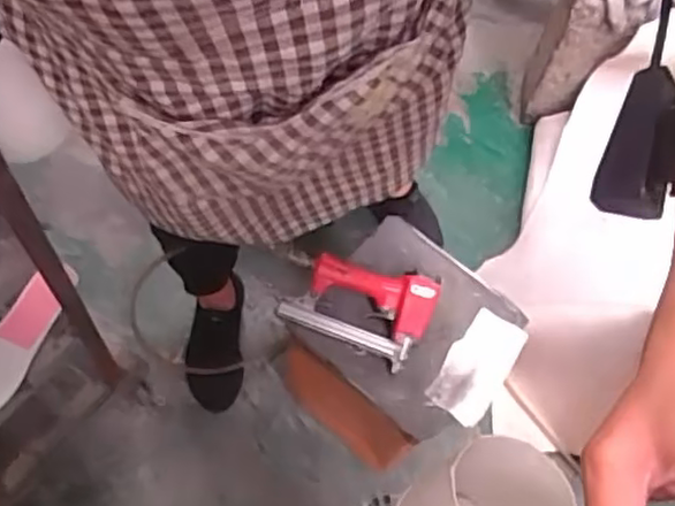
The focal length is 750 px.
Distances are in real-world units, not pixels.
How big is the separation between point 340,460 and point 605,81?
83.6cm

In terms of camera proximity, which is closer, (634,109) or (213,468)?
(634,109)

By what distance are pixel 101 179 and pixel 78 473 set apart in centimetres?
58.1

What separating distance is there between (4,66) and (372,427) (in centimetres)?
78.0

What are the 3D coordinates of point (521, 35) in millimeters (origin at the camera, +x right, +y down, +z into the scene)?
(415, -495, 1734)

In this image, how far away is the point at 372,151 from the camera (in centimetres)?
68.2

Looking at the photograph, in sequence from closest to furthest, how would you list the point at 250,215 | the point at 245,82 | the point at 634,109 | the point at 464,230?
the point at 634,109, the point at 245,82, the point at 250,215, the point at 464,230

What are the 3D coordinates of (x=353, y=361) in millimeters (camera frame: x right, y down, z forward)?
(20, 148, 1012)

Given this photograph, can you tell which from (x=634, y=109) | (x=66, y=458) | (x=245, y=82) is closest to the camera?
(x=634, y=109)

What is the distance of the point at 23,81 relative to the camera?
610 mm

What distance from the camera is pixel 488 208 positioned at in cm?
154.1

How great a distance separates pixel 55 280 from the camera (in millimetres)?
823

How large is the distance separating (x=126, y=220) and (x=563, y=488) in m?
1.169

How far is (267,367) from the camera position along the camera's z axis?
4.439 ft

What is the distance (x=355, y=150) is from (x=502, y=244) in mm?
877

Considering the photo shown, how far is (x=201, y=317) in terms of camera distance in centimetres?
136.5

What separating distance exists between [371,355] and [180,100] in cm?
63.7

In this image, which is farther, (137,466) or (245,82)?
(137,466)

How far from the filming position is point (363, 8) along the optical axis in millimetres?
379

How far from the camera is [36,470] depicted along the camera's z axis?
113.0cm

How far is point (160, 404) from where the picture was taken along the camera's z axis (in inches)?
51.52

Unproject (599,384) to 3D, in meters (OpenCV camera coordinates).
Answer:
(0.392, 0.199, 1.148)
